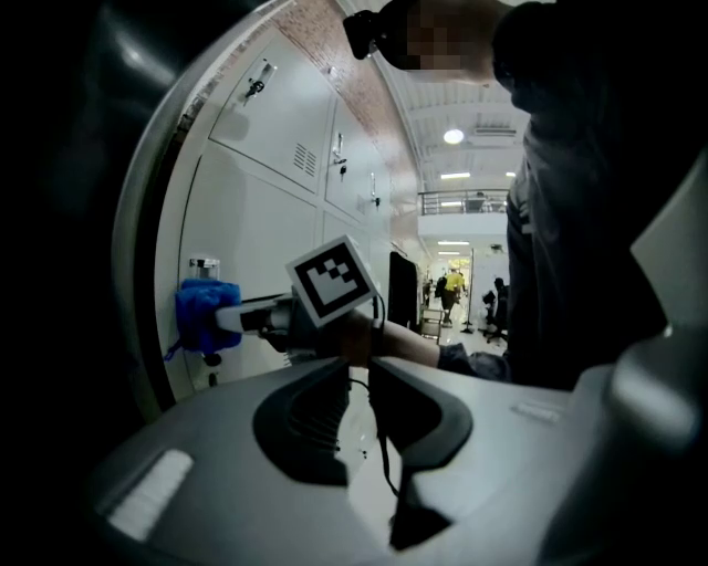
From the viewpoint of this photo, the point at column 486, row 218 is 11 ft away.
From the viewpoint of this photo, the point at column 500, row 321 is 8 ft away.
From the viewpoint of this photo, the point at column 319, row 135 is 1 ft away.
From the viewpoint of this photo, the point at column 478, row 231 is 11 ft away.
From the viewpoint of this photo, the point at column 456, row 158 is 11 ft away.
